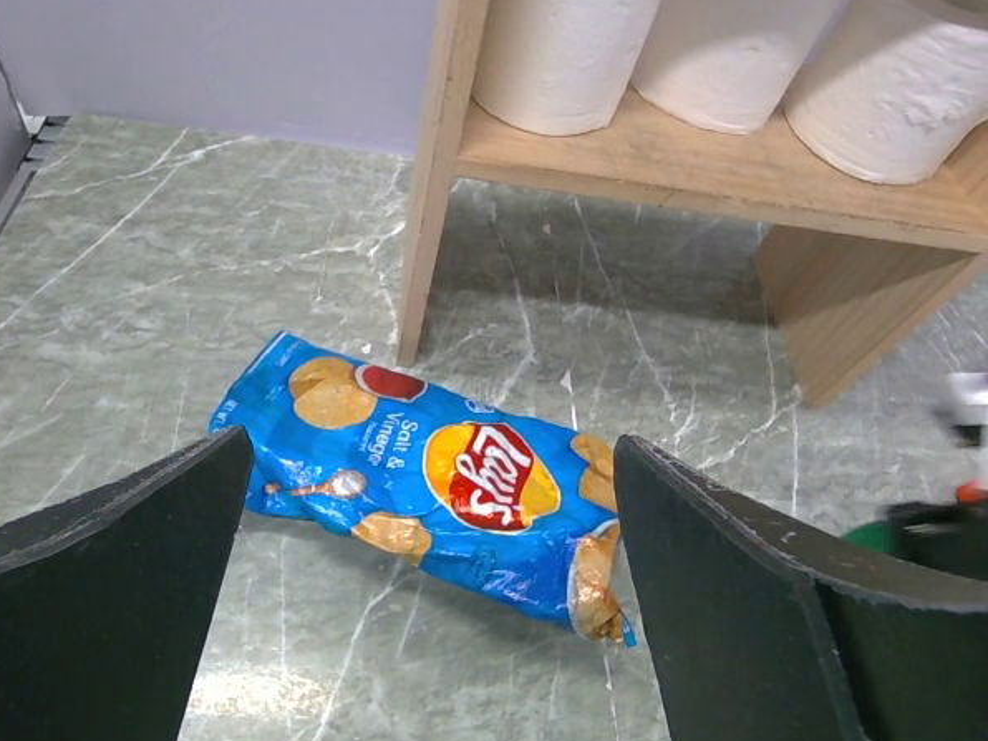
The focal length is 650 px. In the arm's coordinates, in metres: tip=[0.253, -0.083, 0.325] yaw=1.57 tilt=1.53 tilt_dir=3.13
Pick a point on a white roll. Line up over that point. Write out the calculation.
White roll: at (566, 30)
Going straight down, the gripper lands at: (344, 704)
Error right in the picture ≈ 0.072 m
Error up in the picture ≈ 0.295 m
Picture right, in the arm's axes = (cos(yaw), sin(yaw)) = (cos(1.57), sin(1.57)) = (0.001, 1.000)
Picture up, in the arm's axes = (-sin(yaw), cos(yaw)) = (-1.000, 0.001)
Move = error right × picture right + error up × picture up = 0.072 × (0.001, 1.000) + 0.295 × (-1.000, 0.001) = (-0.295, 0.072) m
Goal = tip + move = (0.253, -0.083) + (-0.295, 0.072) = (-0.042, -0.011) m
Length of the move = √((-0.295)² + 0.072²) = 0.304 m
Lined up already (within 0.02 m)? 0.304 ≥ 0.02, so no
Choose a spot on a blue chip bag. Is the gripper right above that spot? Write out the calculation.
Blue chip bag: at (496, 499)
Going straight down, the gripper lands at: (344, 704)
Error right in the picture ≈ 0.080 m
Error up in the picture ≈ 0.110 m
Picture right, in the arm's axes = (cos(yaw), sin(yaw)) = (cos(1.57), sin(1.57)) = (0.001, 1.000)
Picture up, in the arm's axes = (-sin(yaw), cos(yaw)) = (-1.000, 0.001)
Move = error right × picture right + error up × picture up = 0.080 × (0.001, 1.000) + 0.110 × (-1.000, 0.001) = (-0.110, 0.080) m
Goal = tip + move = (0.253, -0.083) + (-0.110, 0.080) = (0.143, -0.003) m
Length of the move = √((-0.110)² + 0.080²) = 0.136 m
Lined up (within 0.02 m)? 0.136 ≥ 0.02, so no
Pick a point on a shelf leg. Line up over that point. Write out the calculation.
Shelf leg: at (421, 221)
Going straight down, the gripper lands at: (344, 704)
Error right in the picture ≈ 0.011 m
Error up in the picture ≈ 0.256 m
Picture right, in the arm's axes = (cos(yaw), sin(yaw)) = (cos(1.57), sin(1.57)) = (0.001, 1.000)
Picture up, in the arm's axes = (-sin(yaw), cos(yaw)) = (-1.000, 0.001)
Move = error right × picture right + error up × picture up = 0.011 × (0.001, 1.000) + 0.256 × (-1.000, 0.001) = (-0.256, 0.011) m
Goal = tip + move = (0.253, -0.083) + (-0.256, 0.011) = (-0.003, -0.072) m
Length of the move = √((-0.256)² + 0.011²) = 0.256 m
Lined up already (within 0.02 m)? 0.256 ≥ 0.02, so no
